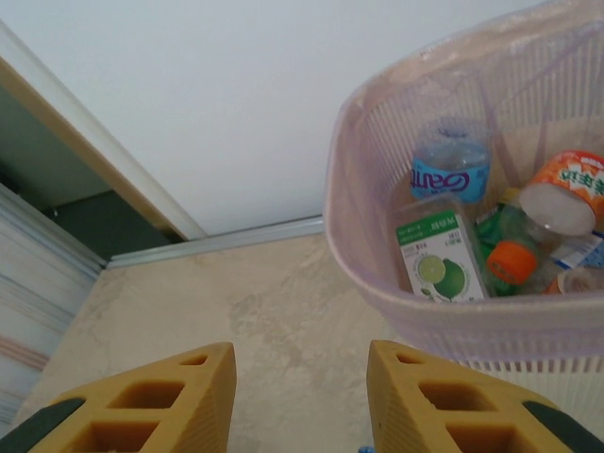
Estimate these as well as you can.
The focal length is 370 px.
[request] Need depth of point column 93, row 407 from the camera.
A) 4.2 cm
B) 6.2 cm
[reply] B
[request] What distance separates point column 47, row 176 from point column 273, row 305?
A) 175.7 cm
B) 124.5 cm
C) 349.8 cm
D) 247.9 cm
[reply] C
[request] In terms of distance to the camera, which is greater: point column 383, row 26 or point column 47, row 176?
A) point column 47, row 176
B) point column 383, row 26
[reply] A
